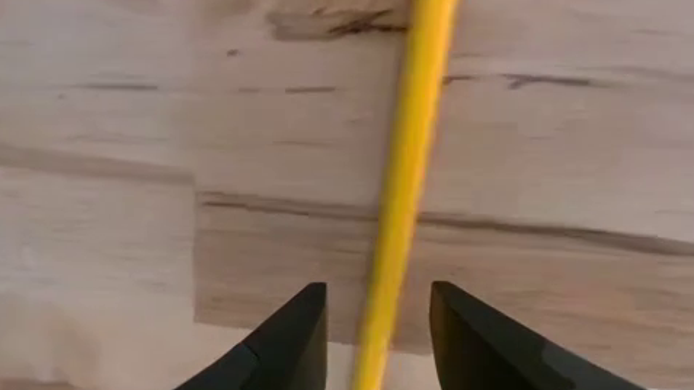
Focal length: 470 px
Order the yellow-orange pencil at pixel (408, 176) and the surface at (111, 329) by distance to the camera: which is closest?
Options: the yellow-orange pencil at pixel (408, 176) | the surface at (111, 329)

the yellow-orange pencil at pixel (408, 176)

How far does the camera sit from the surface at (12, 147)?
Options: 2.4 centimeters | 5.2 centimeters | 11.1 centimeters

11.1 centimeters

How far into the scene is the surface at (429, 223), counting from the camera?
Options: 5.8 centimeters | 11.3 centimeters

11.3 centimeters

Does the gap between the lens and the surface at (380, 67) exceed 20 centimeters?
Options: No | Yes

No

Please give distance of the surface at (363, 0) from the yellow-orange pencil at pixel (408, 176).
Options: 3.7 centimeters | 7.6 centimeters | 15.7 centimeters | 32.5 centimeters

3.7 centimeters

